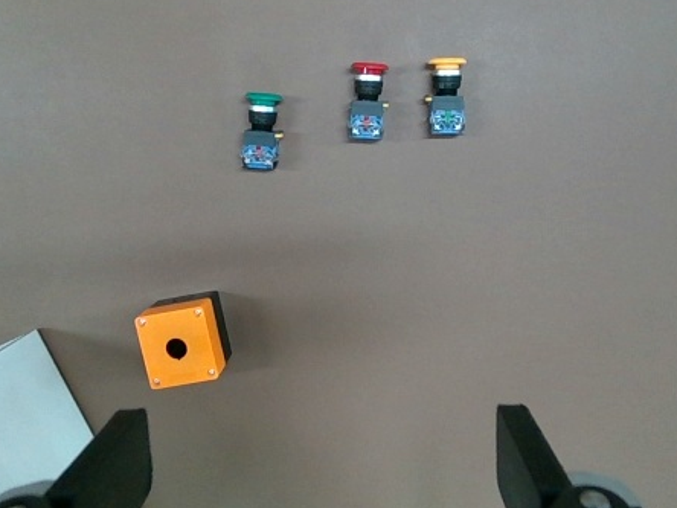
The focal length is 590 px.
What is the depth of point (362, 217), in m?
0.65
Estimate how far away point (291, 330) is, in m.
0.66
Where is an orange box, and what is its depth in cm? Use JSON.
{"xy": [183, 337], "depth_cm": 59.9}
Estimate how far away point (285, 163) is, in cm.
63.8
